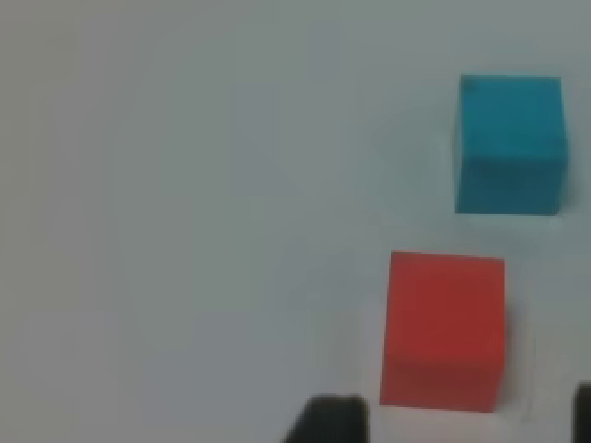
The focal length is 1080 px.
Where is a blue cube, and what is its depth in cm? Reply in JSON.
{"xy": [513, 142], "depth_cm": 41.0}
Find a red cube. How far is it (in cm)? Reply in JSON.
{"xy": [443, 327], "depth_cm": 36.2}
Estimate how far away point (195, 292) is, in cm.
40.5
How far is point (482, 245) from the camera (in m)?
0.43
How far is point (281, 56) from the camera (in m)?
0.48
